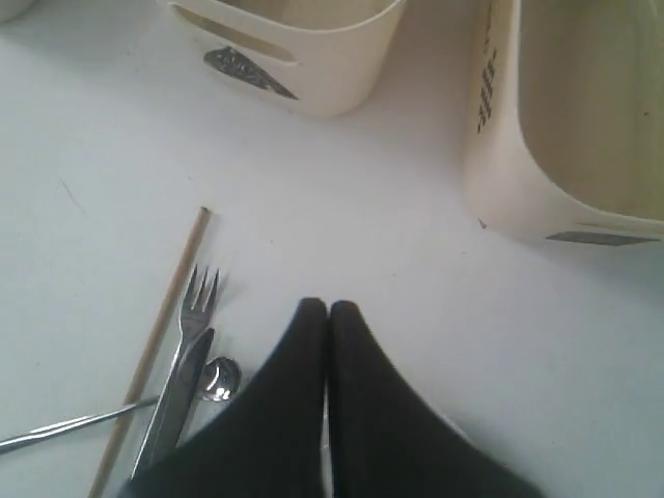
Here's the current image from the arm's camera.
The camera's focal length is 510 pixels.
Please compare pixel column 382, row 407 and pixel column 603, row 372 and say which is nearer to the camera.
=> Pixel column 382, row 407.
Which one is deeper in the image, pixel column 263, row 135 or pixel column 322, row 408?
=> Pixel column 263, row 135.
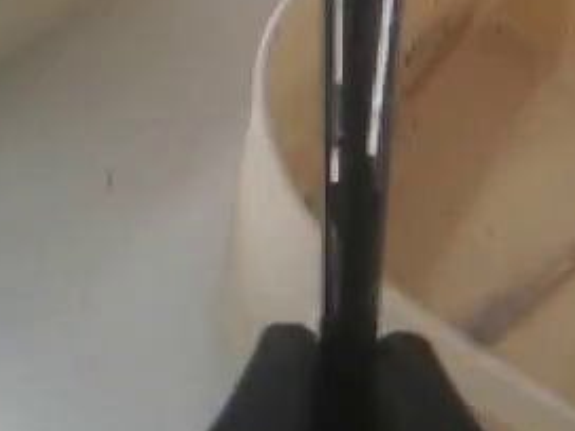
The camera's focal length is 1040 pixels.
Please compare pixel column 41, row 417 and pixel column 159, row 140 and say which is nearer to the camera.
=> Pixel column 41, row 417.
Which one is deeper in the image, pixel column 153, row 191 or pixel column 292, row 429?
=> Pixel column 153, row 191.
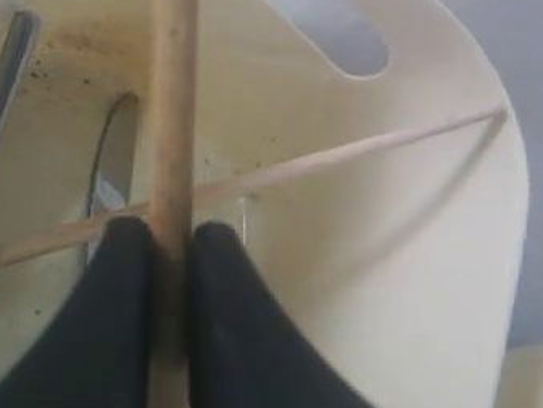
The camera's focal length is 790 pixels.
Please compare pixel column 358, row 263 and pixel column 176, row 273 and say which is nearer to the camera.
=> Pixel column 176, row 273.
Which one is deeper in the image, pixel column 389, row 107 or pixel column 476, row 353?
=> Pixel column 389, row 107.
